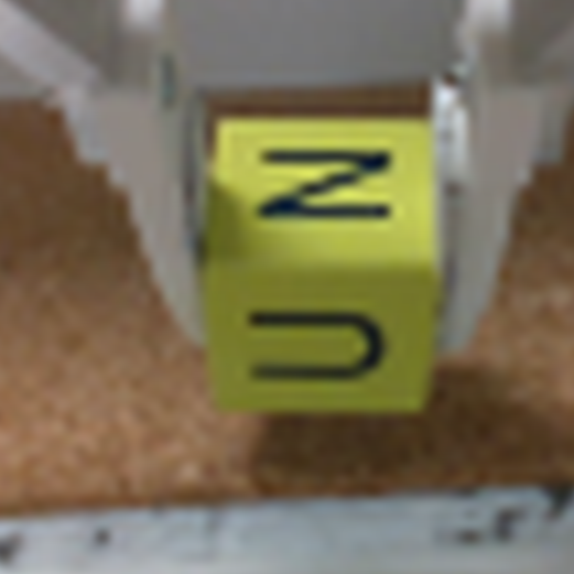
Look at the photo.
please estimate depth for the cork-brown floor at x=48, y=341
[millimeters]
253 millimeters
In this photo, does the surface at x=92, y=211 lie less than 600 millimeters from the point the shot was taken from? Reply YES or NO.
YES
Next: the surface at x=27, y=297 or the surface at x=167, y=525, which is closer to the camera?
The surface at x=167, y=525
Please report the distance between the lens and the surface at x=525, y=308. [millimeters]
255 millimeters
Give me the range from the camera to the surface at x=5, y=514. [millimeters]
193 millimeters
